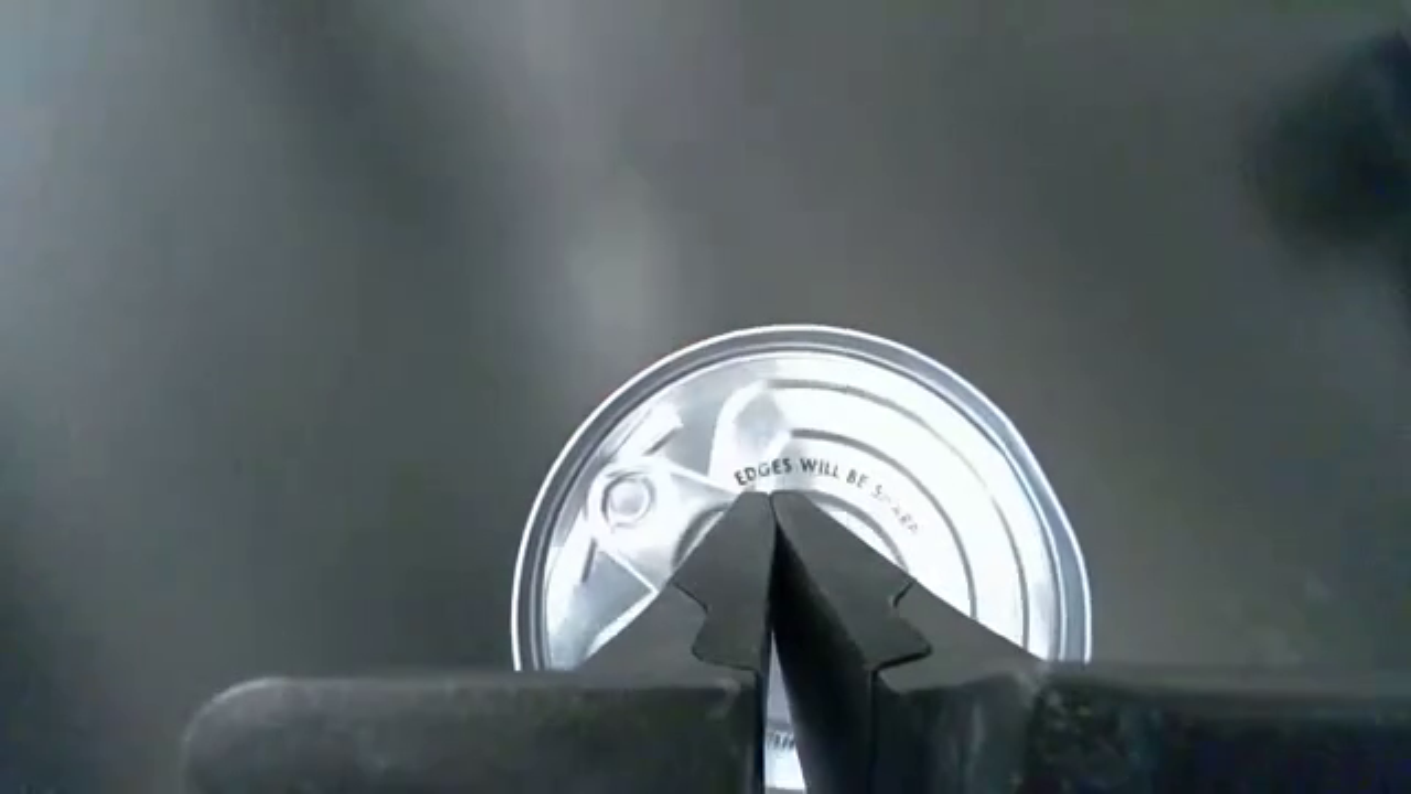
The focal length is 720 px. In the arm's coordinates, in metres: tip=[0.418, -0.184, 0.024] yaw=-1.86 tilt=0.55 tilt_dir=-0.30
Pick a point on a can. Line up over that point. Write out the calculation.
Can: pixel (810, 409)
Spot straight below the gripper: (763, 532)
Error right in the image ≈ 0.009 m
Error up in the image ≈ 0.022 m
Image right, in the arm's axes = (cos(yaw), sin(yaw)) = (cos(-1.86), sin(-1.86)) = (-0.285, -0.958)
Image up, in the arm's axes = (-sin(yaw), cos(yaw)) = (0.958, -0.285)
Move = error right * image right + error up * image up = 0.009 * (-0.285, -0.958) + 0.022 * (0.958, -0.285) = (0.019, -0.015) m
New position = tip + move = (0.418, -0.184) + (0.019, -0.015) = (0.437, -0.199) m
Distance to move = sqrt(0.019^2 + (-0.015)^2) = 0.024 m
Lined up to begin with (within 0.02 m)? 0.024 >= 0.02, so no
